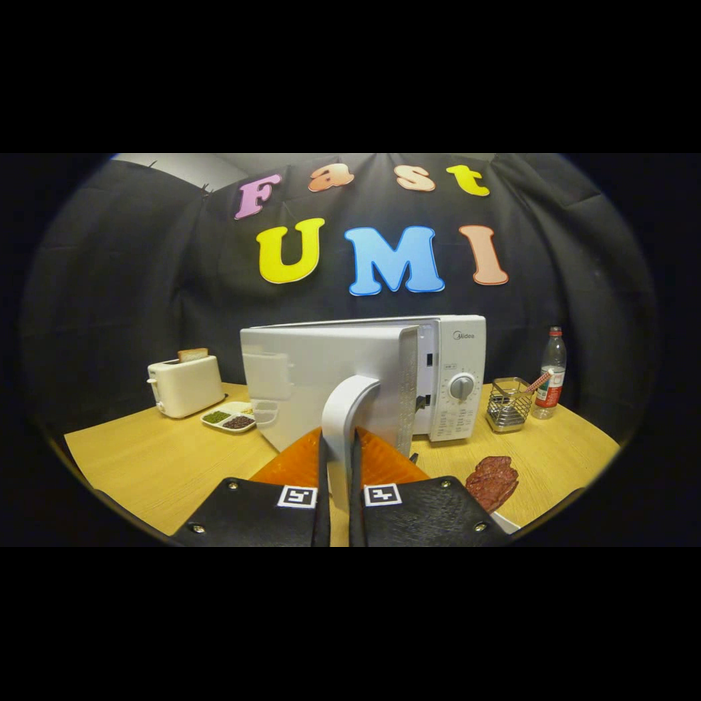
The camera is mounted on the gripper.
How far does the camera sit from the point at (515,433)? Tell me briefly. 11.3 inches.
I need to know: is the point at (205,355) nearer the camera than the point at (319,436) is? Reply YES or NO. NO
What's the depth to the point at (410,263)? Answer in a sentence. I'd estimate 26.9 inches.
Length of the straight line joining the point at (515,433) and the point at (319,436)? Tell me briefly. 15.0 inches or so.
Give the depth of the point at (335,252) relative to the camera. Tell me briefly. Around 28.6 inches.
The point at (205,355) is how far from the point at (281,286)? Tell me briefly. roughly 16.0 inches
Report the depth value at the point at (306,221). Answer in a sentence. The camera is 29.0 inches from the point at (306,221).
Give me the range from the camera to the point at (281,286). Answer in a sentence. It's 30.2 inches away.
